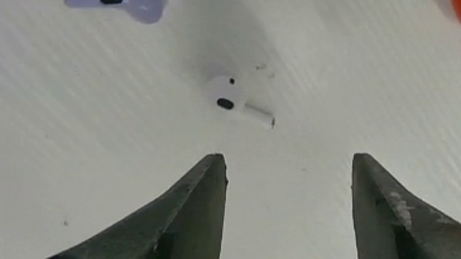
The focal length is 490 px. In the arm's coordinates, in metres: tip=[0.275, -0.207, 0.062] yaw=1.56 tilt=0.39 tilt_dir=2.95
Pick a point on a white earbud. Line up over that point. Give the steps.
White earbud: pixel (234, 101)
Spot straight below the gripper: (278, 86)
Offset right in the picture ≈ -0.018 m
Offset up in the picture ≈ -0.004 m
Picture right, in the arm's axes = (cos(yaw), sin(yaw)) = (cos(1.56), sin(1.56)) = (0.011, 1.000)
Picture up, in the arm's axes = (-sin(yaw), cos(yaw)) = (-1.000, 0.011)
Move = offset right × picture right + offset up × picture up = -0.018 × (0.011, 1.000) + (-0.004) × (-1.000, 0.011) = (0.004, -0.018) m
New position = tip + move = (0.275, -0.207) + (0.004, -0.018) = (0.279, -0.225) m
Distance to move = √(0.004² + (-0.018)²) = 0.018 m
Already lined up (within 0.02 m)? 0.018 < 0.02, so yes
